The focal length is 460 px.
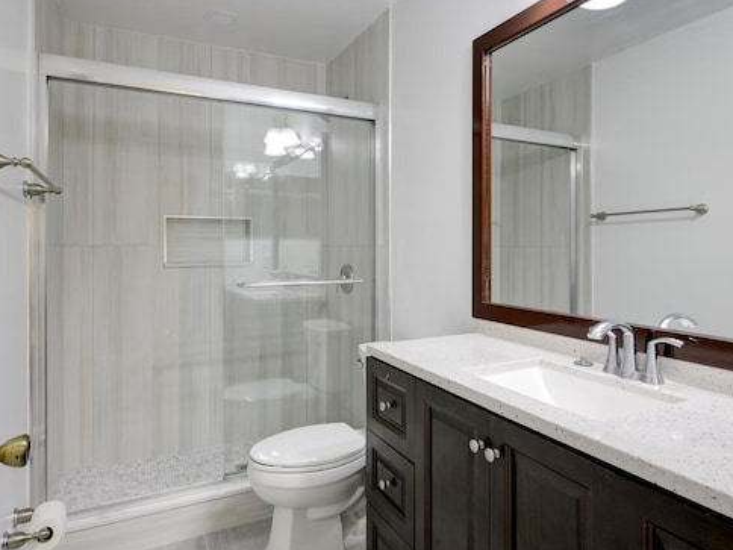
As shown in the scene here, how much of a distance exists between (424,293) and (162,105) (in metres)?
1.60

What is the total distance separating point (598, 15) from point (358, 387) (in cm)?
190

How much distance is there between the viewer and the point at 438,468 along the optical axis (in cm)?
122

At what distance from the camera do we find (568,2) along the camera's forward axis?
137 centimetres

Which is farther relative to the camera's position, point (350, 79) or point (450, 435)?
point (350, 79)

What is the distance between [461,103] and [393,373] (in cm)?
113

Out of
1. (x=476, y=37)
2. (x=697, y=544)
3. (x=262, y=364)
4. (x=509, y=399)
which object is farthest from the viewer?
(x=262, y=364)

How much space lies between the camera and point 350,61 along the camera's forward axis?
272cm

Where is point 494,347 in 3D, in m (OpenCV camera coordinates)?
(0.43, 0.24, 1.53)

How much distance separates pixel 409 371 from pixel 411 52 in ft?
5.16

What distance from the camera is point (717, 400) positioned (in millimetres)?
989

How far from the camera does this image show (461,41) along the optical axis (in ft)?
5.98

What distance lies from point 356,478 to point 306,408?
2.37 feet

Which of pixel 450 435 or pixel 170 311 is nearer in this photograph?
pixel 450 435

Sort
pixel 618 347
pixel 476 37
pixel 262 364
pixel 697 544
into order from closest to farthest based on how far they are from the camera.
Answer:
pixel 697 544 → pixel 618 347 → pixel 476 37 → pixel 262 364

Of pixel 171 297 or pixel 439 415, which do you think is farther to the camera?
pixel 171 297

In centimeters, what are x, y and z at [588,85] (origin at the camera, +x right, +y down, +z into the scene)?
(68, -58, 137)

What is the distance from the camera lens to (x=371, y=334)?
247 centimetres

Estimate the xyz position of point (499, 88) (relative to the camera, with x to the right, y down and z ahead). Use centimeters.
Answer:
(49, -69, 168)

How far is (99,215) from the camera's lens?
246 cm

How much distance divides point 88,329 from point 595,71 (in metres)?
2.58

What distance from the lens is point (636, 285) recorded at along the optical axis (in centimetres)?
125

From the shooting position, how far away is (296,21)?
2.45 meters
